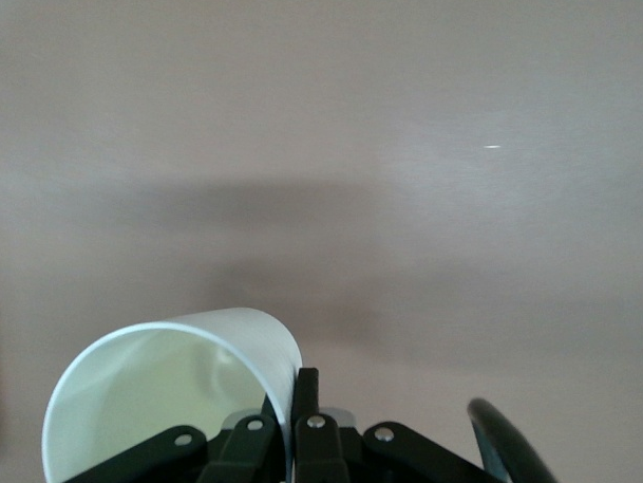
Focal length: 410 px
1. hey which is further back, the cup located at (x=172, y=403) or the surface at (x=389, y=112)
surface at (x=389, y=112)
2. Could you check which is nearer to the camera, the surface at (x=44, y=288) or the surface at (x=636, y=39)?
surface at (x=636, y=39)
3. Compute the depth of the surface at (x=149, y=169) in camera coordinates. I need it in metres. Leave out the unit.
0.288
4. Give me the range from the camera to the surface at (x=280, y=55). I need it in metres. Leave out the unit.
0.268
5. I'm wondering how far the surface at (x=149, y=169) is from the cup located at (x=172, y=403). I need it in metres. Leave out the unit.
0.173
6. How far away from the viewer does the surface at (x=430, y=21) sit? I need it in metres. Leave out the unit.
0.254
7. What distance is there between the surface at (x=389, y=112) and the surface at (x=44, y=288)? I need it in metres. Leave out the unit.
0.284
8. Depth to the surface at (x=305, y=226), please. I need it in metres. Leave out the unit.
0.278
